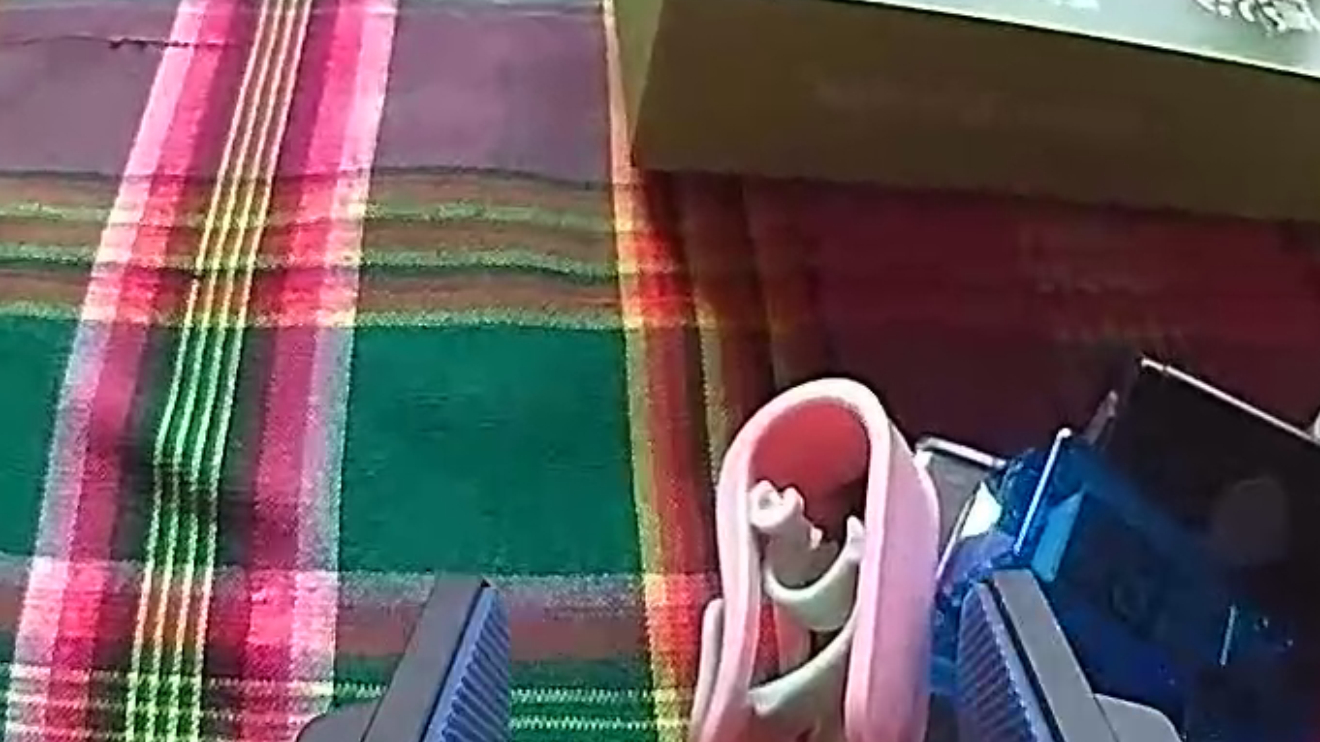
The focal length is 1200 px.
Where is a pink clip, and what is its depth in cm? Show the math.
Location: (851, 636)
Opposite edges: (722, 592), (928, 616)
Size in pixels = sqrt((928 - 722)**2 + (616 - 592)**2) = 207 px
Real size ~ 2.2 cm
Distance from the camera = focal length * real size / size in pixels = 1200 * 2.2 / 207 = 12.8 cm
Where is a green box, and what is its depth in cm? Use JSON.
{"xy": [1024, 86], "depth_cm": 17.3}
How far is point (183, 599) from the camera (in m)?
0.127
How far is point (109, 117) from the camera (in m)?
0.170
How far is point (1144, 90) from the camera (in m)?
0.176
